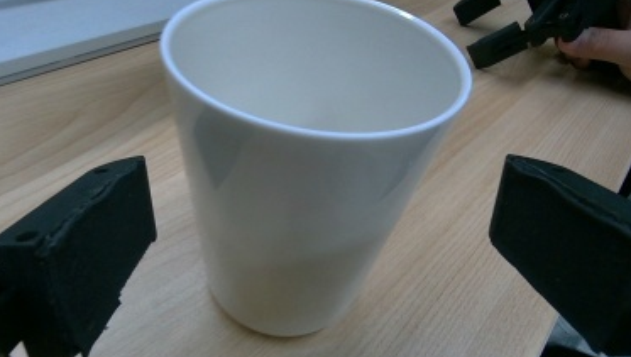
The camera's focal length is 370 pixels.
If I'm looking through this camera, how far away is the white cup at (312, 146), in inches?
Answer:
Around 2.7 in.
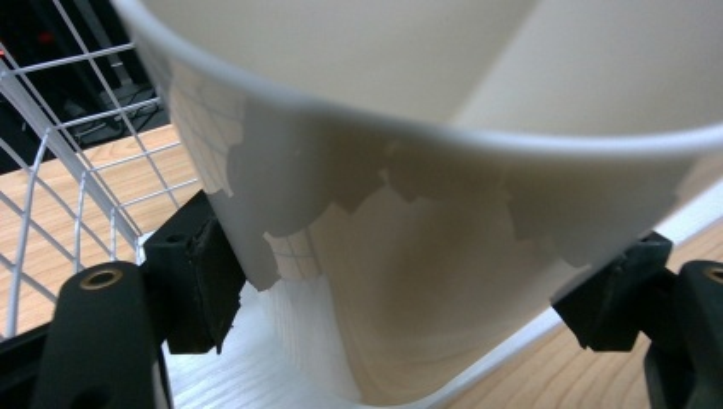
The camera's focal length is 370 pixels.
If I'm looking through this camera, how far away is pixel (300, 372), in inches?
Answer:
Around 5.9 in.
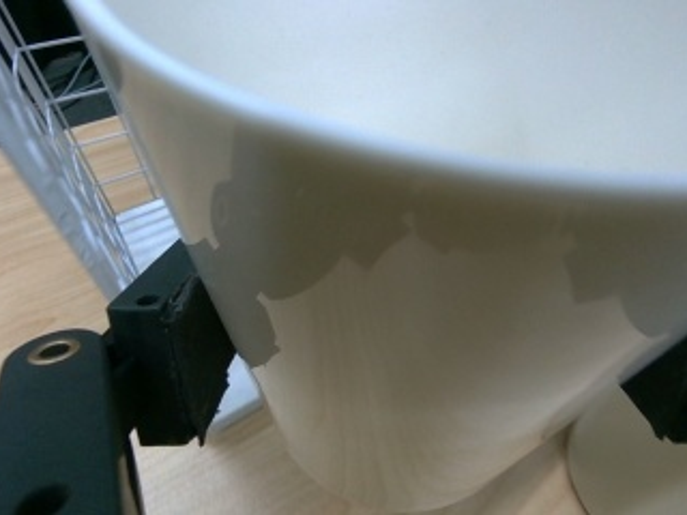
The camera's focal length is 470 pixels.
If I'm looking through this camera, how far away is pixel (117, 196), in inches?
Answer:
Around 12.6 in.
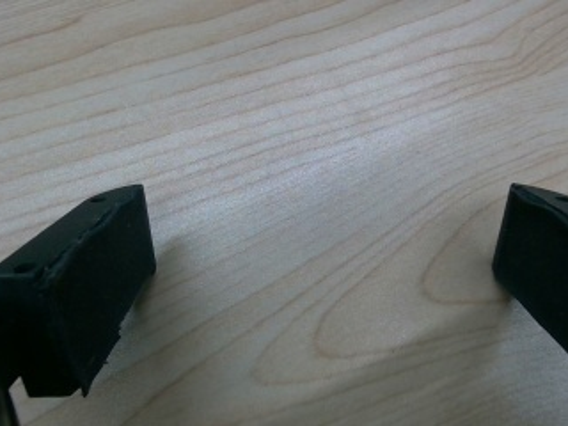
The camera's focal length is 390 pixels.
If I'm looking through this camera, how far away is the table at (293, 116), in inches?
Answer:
Around 4.6 in.
